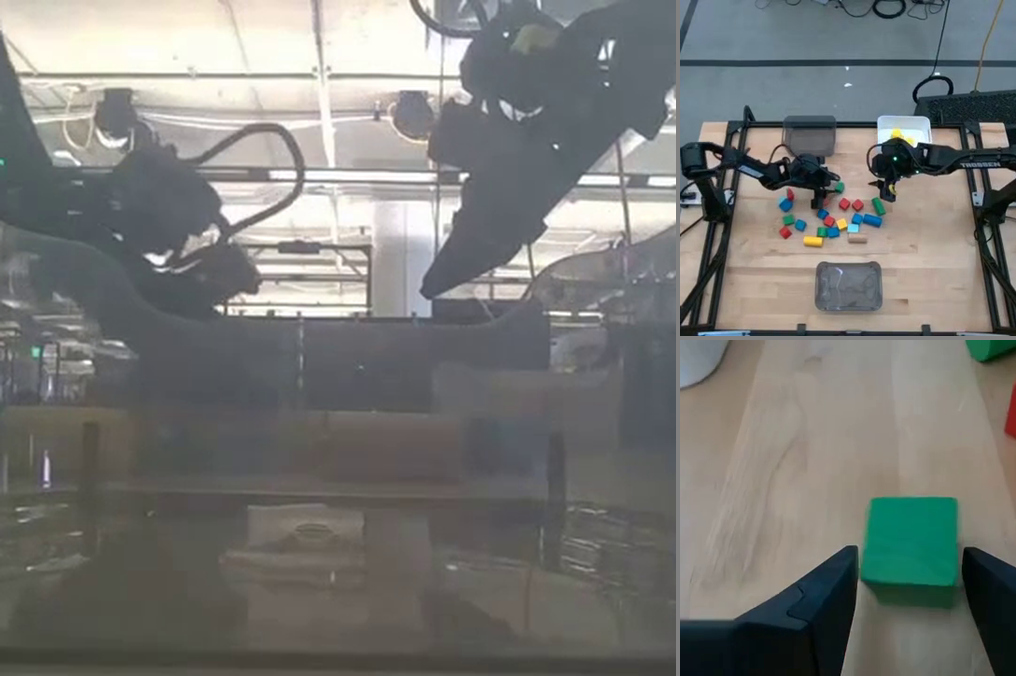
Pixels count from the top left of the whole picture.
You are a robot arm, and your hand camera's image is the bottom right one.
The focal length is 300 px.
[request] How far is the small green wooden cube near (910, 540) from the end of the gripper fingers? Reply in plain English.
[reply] The distance separating the small green wooden cube near (910, 540) from the fingertips is 19 mm.
